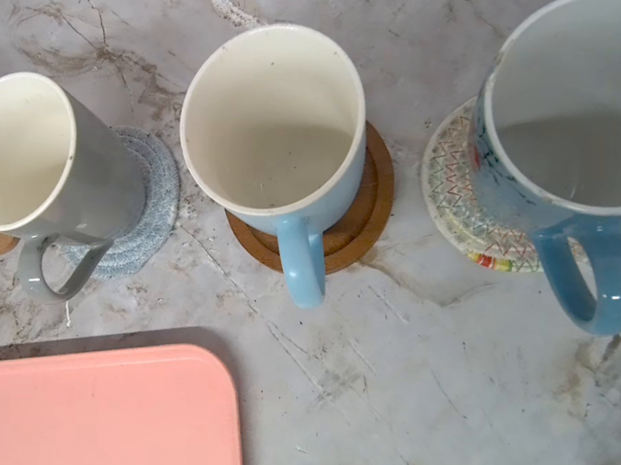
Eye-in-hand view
1. Given 0.7 meters, is point (x=26, y=399) nearer the camera than that? Reply YES or NO.
YES
2. in the picture how much farther away point (x=18, y=341) is than point (x=294, y=74)
(in metres) Answer in a sentence.
The difference in camera distance, point (x=18, y=341) minus point (x=294, y=74), is 0.082 meters.
3. the depth at point (x=27, y=58)? (in metres) Answer in a sentence.
In camera coordinates, point (x=27, y=58) has a depth of 0.365 meters.
4. dist point (x=18, y=341) to point (x=604, y=22)? (in metres) Answer in a sentence.
Point (x=18, y=341) and point (x=604, y=22) are 0.382 meters apart.
